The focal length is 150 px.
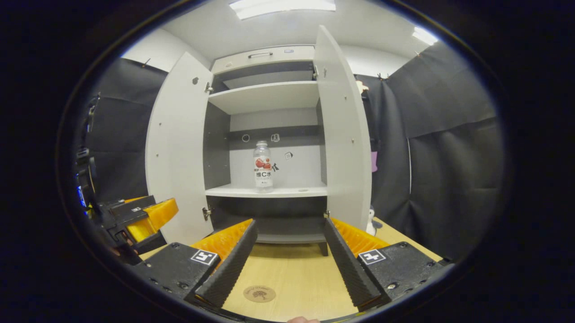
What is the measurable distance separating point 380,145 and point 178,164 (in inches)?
46.63

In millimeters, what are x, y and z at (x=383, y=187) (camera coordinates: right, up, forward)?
(730, -196, 919)

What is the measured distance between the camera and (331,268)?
0.397 meters

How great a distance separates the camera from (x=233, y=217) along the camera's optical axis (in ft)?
2.345

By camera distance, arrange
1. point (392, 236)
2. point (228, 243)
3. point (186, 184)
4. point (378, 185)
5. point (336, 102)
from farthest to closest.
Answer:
point (378, 185) → point (392, 236) → point (186, 184) → point (336, 102) → point (228, 243)

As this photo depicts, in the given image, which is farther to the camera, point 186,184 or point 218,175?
point 218,175

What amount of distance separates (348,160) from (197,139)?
0.506m

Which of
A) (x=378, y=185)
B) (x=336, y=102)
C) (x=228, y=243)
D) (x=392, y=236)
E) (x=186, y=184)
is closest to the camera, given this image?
(x=228, y=243)

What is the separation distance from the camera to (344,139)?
11.27 inches

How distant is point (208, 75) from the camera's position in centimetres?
43.0

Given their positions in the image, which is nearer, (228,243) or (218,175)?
(228,243)

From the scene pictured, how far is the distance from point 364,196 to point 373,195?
3.069ft

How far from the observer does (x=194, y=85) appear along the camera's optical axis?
36.1 cm

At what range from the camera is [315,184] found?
0.743 metres

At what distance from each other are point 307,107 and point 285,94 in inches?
8.43

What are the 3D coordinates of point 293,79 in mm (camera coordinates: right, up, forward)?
(23, 496, 619)

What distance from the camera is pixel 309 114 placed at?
28.55 inches

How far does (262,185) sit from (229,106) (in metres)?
0.462

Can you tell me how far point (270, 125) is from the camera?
2.442ft

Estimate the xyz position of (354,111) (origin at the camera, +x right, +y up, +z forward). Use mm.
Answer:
(115, 105, 218)

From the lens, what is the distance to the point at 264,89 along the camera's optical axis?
481 millimetres

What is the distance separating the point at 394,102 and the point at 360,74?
1.441ft

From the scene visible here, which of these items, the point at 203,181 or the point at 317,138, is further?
the point at 317,138
